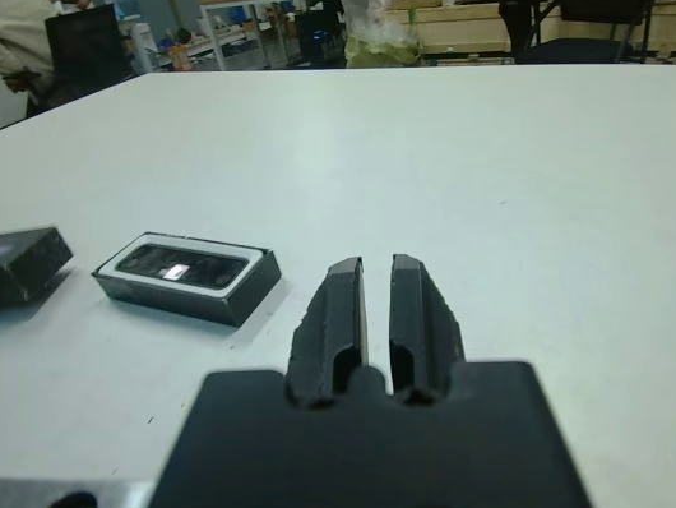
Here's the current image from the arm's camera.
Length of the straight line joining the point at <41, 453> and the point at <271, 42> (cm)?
I'd say 461.2cm.
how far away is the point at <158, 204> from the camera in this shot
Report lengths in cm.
The depth is 37.3cm.
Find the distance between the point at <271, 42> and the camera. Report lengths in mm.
Roughly 4161mm.
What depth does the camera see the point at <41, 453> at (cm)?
The point at <41, 453> sits about 17.7cm away.
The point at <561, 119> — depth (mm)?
Somewhere near 391mm.
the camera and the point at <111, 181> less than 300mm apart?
Nope.
